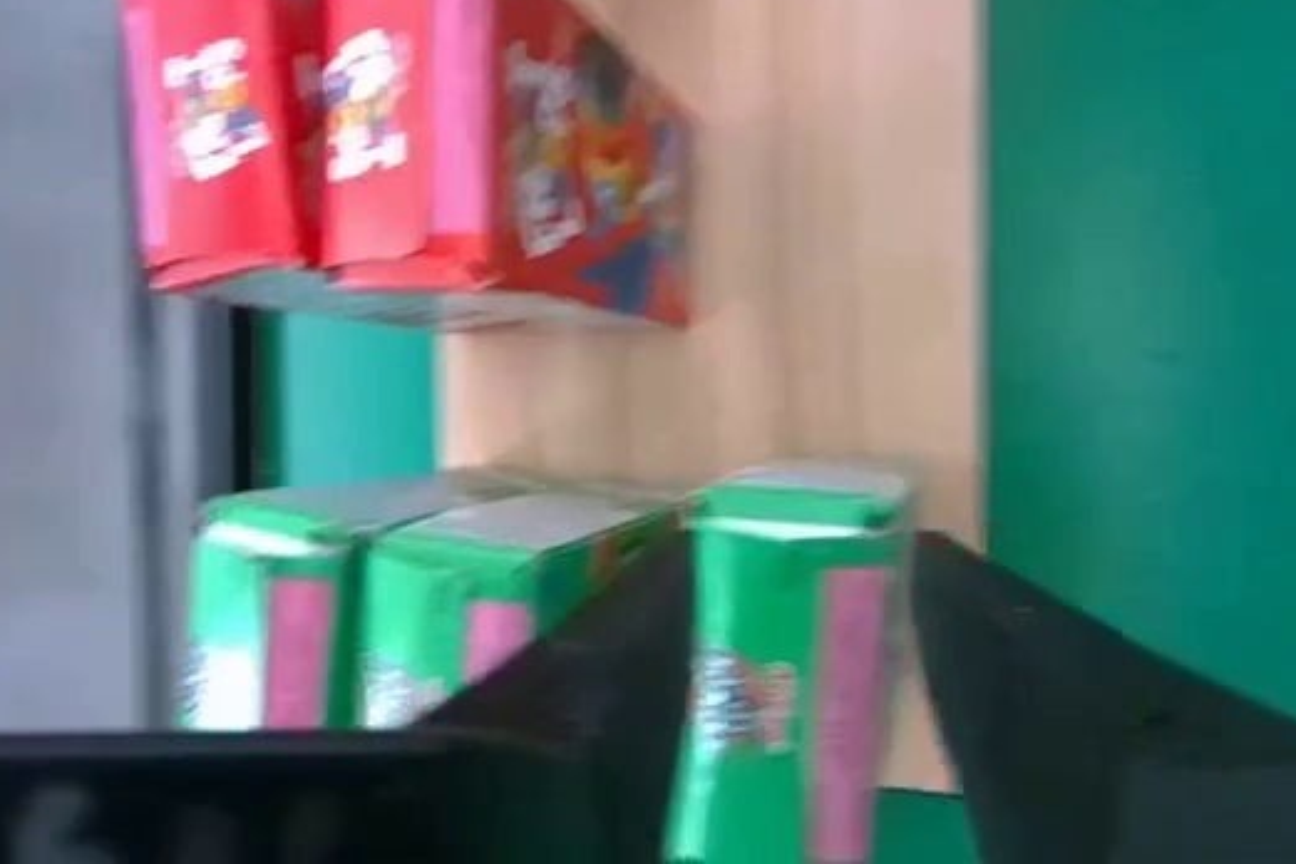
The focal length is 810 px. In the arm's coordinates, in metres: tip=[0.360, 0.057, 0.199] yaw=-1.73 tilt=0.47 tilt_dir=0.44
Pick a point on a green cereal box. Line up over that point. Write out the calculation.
Green cereal box: pixel (800, 525)
Where the gripper would land: (842, 539)
Offset right in the picture ≈ -0.006 m
Offset up in the picture ≈ 0.002 m
Picture right, in the arm's axes = (cos(yaw), sin(yaw)) = (cos(-1.73), sin(-1.73)) = (-0.159, -0.987)
Picture up, in the arm's axes = (-sin(yaw), cos(yaw)) = (0.987, -0.159)
Move = offset right × picture right + offset up × picture up = -0.006 × (-0.159, -0.987) + 0.002 × (0.987, -0.159) = (0.003, 0.006) m
Target = tip + move = (0.360, 0.057) + (0.003, 0.006) = (0.363, 0.063) m
Length of the move = √(0.003² + 0.006²) = 0.007 m
Lined up before moving (within 0.02 m)? 0.007 < 0.02, so yes
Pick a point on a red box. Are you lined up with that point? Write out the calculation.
Red box: pixel (507, 167)
Where the gripper would land: (842, 539)
Offset right in the picture ≈ -0.069 m
Offset up in the picture ≈ 0.074 m
Picture right, in the arm's axes = (cos(yaw), sin(yaw)) = (cos(-1.73), sin(-1.73)) = (-0.159, -0.987)
Picture up, in the arm's axes = (-sin(yaw), cos(yaw)) = (0.987, -0.159)
Move = offset right × picture right + offset up × picture up = -0.069 × (-0.159, -0.987) + 0.074 × (0.987, -0.159) = (0.084, 0.056) m
Target = tip + move = (0.360, 0.057) + (0.084, 0.056) = (0.444, 0.113) m
Length of the move = √(0.084² + 0.056²) = 0.101 m
Lined up (within 0.02 m)? 0.101 ≥ 0.02, so no
